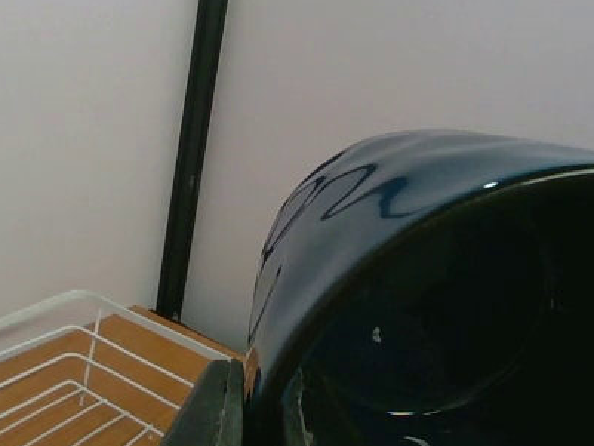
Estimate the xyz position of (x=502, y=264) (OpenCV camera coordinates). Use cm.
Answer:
(5.3, 1.1, 15.6)

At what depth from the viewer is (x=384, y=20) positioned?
2.254 feet

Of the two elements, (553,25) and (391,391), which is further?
(553,25)

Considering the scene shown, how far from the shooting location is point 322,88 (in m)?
0.738

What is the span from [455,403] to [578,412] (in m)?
0.030

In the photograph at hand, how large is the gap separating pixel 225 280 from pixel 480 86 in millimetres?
438

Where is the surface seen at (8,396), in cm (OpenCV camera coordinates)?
(-29.9, 18.0, 58.6)

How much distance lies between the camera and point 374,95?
2.327ft

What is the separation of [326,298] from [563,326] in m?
0.101

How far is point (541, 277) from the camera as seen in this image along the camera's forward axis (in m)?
0.156

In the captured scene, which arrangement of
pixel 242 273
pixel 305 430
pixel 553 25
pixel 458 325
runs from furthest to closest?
pixel 242 273 → pixel 553 25 → pixel 458 325 → pixel 305 430

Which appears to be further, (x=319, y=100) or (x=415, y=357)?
(x=319, y=100)

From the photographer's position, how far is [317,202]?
118mm

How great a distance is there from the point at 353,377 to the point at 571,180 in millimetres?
101

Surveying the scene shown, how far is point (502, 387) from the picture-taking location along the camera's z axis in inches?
6.23

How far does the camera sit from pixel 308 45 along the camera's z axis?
734mm

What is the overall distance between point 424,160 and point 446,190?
0.020 metres

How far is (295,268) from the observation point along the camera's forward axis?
0.317 ft

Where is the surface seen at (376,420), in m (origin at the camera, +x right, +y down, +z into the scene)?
(0.021, 0.052, 0.158)

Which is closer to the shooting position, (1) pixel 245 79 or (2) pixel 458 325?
(2) pixel 458 325

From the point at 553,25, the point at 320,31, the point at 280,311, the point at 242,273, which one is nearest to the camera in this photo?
the point at 280,311

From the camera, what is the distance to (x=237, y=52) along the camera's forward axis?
78.4 cm

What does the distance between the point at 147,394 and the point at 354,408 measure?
0.537m
